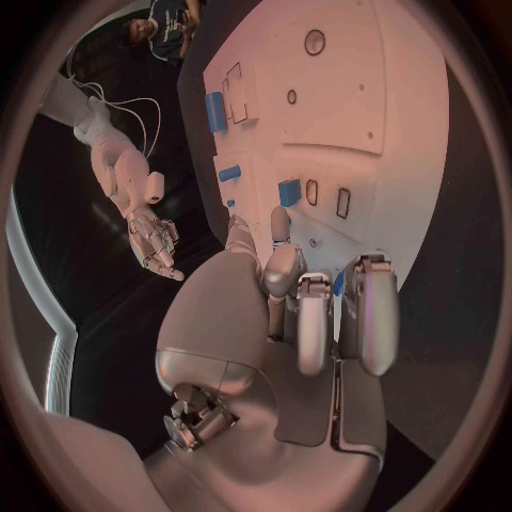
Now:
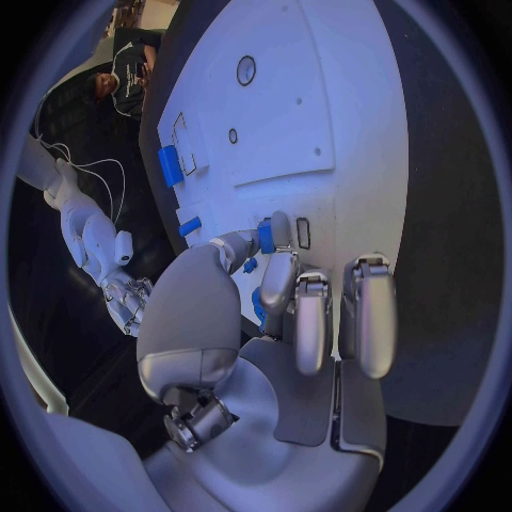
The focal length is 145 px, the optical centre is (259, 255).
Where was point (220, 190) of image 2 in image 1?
[267, 144]
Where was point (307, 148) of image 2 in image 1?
[361, 129]
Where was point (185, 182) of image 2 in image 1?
[228, 131]
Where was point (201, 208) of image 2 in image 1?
[242, 158]
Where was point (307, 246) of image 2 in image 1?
[344, 216]
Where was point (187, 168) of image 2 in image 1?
[236, 116]
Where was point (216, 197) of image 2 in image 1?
[261, 150]
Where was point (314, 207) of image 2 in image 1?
[357, 182]
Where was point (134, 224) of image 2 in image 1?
[163, 166]
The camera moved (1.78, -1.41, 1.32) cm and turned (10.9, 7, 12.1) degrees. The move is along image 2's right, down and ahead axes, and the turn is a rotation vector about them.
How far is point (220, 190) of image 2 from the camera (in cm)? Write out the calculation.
Same point in image 1: (267, 144)
Lens distortion: too large to triangulate
Depth ~ 18.0 cm
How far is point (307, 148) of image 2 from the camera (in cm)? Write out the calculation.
Same point in image 1: (361, 129)
Lens distortion: too large to triangulate
Depth ~ 8.8 cm
